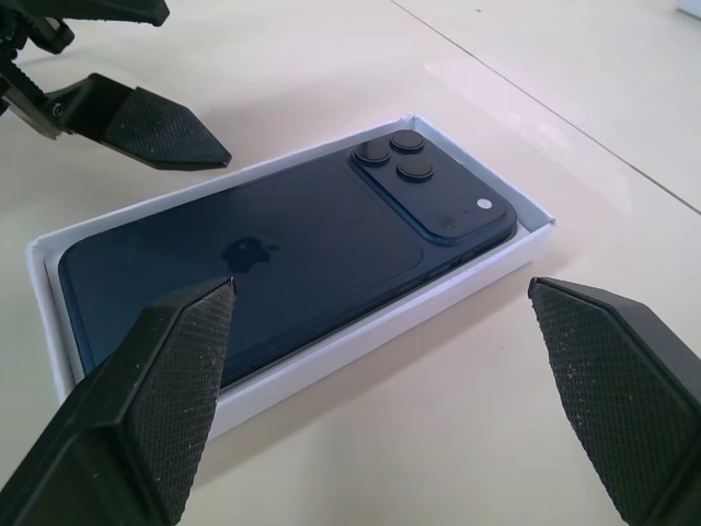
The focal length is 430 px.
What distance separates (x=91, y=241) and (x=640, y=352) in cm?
17.7

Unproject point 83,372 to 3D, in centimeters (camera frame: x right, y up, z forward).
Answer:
(-8.0, -3.4, 13.1)

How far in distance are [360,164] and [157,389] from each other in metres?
0.158

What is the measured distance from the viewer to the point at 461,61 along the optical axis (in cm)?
33.2

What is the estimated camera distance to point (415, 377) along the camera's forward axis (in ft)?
0.516

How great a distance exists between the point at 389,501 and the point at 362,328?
54 millimetres

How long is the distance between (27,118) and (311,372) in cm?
14.9

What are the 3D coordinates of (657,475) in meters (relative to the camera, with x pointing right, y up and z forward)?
(0.045, -0.031, 0.061)

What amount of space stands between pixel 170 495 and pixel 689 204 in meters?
0.280

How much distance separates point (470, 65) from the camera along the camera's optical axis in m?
0.328

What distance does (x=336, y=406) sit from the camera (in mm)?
150

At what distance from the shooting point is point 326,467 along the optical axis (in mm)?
137

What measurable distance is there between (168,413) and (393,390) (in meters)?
0.101

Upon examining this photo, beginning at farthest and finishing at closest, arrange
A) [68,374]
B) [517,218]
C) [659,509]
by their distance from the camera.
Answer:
1. [517,218]
2. [68,374]
3. [659,509]

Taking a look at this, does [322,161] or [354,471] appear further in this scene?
[322,161]

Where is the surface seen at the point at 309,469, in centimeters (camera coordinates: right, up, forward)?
(-1.1, -6.6, 13.7)

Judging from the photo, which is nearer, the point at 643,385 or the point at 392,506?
the point at 643,385

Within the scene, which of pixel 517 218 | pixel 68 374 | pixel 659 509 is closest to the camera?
pixel 659 509

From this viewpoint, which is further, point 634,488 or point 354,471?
point 354,471

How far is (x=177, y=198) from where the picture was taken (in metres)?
0.176

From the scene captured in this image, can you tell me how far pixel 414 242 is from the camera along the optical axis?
17.2 centimetres

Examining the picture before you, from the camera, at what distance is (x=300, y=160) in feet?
0.666

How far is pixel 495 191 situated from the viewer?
0.195 metres
